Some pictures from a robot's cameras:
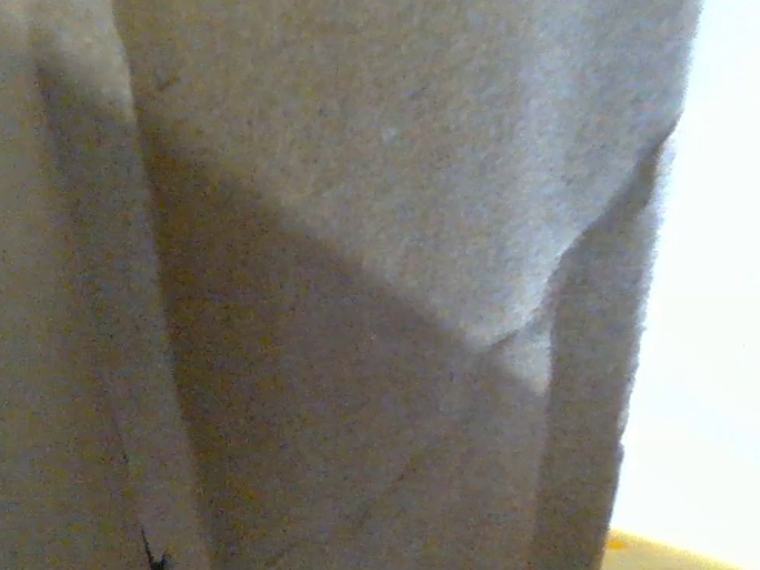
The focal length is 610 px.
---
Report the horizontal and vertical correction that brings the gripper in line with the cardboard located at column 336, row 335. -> 0.2 inches left, 1.7 inches up
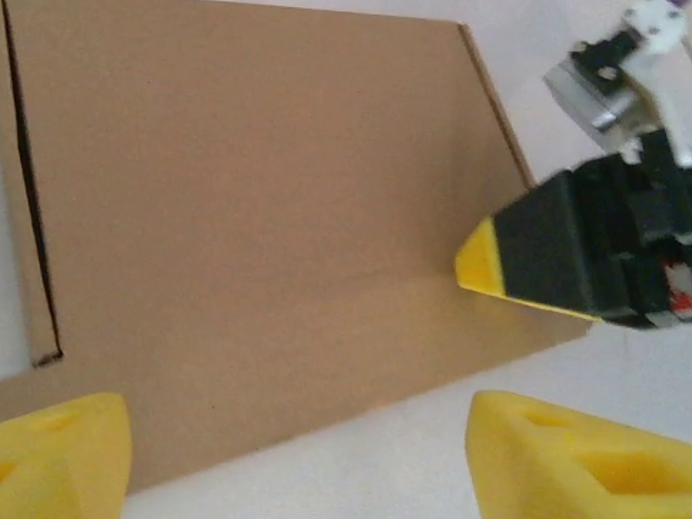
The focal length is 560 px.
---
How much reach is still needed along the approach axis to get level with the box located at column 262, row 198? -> 6.2 inches
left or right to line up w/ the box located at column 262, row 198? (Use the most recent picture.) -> left
